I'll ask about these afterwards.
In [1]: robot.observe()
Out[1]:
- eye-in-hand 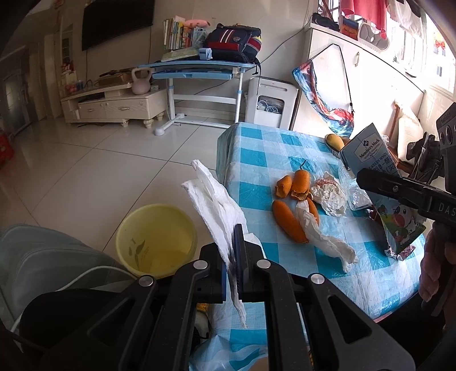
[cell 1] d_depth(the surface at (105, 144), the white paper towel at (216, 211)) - 1065 mm
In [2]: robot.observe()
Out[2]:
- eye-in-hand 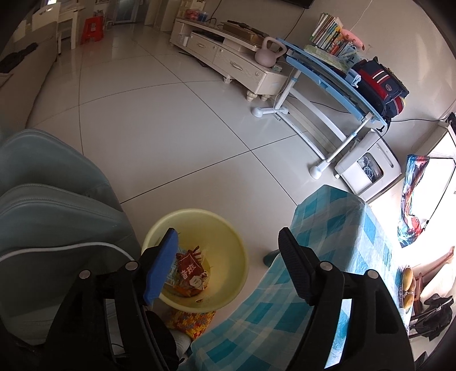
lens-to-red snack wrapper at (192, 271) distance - 467 mm
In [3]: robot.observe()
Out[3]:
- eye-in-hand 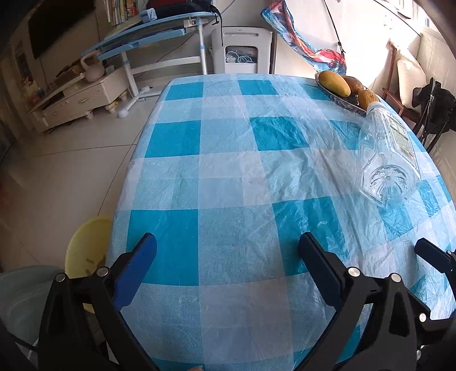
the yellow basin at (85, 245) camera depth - 309 mm
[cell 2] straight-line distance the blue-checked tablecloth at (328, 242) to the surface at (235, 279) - 213 mm
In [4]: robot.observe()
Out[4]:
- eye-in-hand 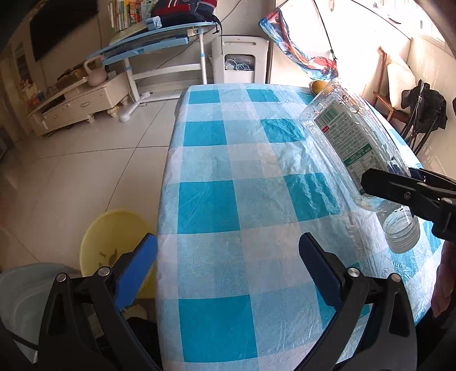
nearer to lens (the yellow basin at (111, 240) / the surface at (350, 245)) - the surface at (350, 245)
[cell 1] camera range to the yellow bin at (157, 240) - 548 mm
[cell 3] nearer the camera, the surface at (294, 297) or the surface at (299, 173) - the surface at (294, 297)
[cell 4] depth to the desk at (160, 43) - 637 mm
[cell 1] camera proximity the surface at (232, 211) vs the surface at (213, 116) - the surface at (232, 211)
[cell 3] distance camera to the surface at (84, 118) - 1123 mm
